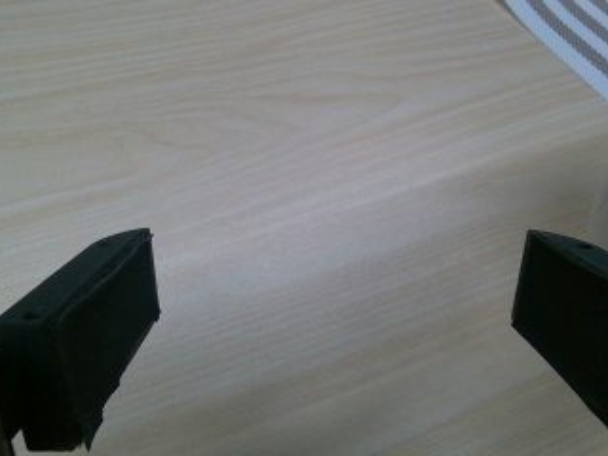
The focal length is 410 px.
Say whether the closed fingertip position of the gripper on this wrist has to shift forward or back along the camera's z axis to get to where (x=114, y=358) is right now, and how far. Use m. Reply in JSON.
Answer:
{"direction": "back", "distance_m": 0.039}

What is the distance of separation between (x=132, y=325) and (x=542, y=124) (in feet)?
0.663

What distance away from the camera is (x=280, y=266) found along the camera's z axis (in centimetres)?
14.9

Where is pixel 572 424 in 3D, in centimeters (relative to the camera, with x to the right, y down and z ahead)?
(8.3, 6.1, 12.8)

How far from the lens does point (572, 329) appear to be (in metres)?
0.077

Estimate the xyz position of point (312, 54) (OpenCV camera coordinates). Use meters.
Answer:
(0.004, -0.090, 0.213)

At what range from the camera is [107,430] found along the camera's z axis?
11.7 centimetres

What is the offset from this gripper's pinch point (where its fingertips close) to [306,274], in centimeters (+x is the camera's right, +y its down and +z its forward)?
(-0.7, 0.9, 3.4)

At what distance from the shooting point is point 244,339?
134 mm

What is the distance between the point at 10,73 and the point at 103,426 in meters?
0.169

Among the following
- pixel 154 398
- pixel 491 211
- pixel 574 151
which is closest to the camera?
pixel 154 398

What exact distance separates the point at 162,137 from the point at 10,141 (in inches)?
2.45

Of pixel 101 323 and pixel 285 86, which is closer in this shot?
pixel 101 323

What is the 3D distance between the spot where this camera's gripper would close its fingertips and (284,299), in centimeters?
3.7

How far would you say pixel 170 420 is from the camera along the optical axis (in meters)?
0.120

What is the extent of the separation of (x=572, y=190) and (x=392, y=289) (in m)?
0.098

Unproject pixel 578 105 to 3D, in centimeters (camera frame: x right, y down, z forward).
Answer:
(13.8, -6.2, 20.8)

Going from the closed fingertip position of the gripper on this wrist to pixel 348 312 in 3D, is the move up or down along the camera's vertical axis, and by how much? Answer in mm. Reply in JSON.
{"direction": "down", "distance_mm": 21}

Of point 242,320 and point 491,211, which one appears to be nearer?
point 242,320

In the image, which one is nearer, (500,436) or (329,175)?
(500,436)

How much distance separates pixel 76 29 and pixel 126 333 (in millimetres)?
199

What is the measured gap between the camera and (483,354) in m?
0.137

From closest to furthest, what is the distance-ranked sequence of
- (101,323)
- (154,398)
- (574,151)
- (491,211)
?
(101,323) < (154,398) < (491,211) < (574,151)

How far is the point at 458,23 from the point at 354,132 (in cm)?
11.3

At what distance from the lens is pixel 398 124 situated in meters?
0.191

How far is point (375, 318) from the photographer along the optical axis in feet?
0.463

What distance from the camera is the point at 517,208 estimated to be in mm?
171
